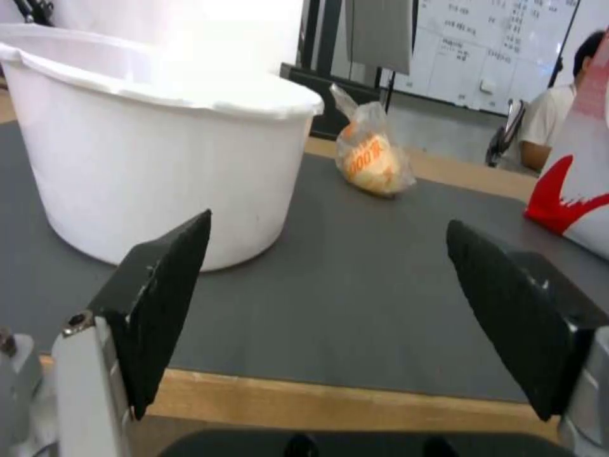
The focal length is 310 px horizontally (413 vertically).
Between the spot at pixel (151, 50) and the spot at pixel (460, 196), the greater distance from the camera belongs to the spot at pixel (460, 196).
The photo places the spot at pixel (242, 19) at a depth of 28.0 in.
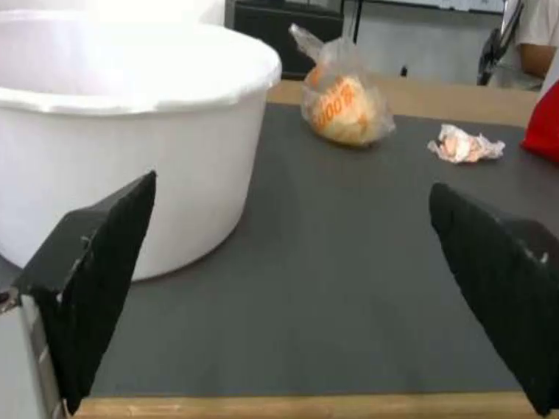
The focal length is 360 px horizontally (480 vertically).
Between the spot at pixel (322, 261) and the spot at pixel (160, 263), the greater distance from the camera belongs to the spot at pixel (322, 261).
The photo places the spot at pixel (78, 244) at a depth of 3.3 in.
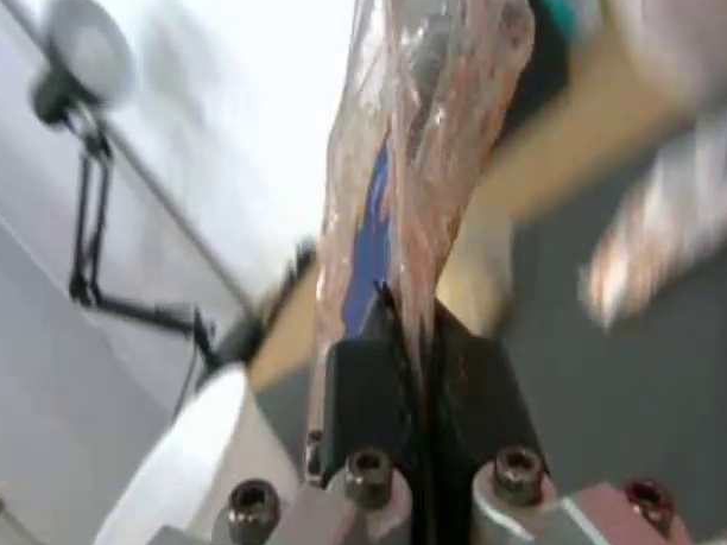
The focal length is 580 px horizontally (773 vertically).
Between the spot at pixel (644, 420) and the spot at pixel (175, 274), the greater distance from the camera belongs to the spot at pixel (175, 274).
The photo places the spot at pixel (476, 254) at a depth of 18.1 in.
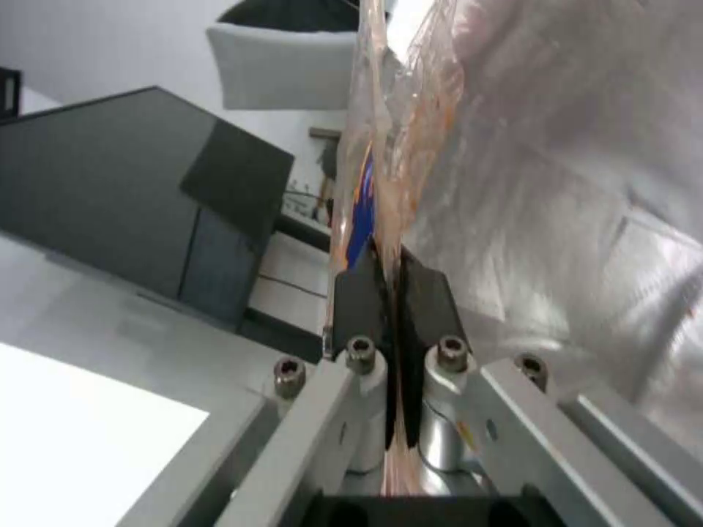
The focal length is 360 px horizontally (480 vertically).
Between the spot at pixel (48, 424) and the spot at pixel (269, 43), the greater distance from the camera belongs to the spot at pixel (269, 43).
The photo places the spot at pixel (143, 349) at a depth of 29.6 in.
